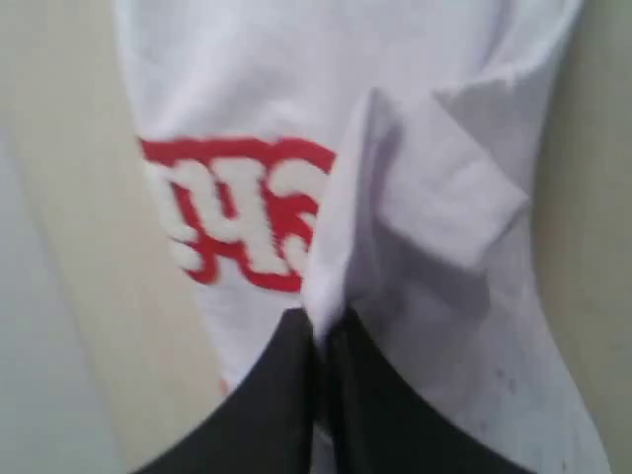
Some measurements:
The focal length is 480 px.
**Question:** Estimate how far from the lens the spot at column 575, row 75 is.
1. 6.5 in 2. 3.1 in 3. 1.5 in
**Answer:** 1

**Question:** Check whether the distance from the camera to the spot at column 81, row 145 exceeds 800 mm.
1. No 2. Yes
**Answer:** 1

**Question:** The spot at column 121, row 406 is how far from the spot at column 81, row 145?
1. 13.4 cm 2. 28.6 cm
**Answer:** 2

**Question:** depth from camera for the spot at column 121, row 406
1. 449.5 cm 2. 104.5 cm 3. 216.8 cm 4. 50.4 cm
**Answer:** 4

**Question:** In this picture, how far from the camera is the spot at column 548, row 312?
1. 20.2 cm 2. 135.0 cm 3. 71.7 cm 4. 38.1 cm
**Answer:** 1

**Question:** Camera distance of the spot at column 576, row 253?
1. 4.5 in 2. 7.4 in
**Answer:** 2

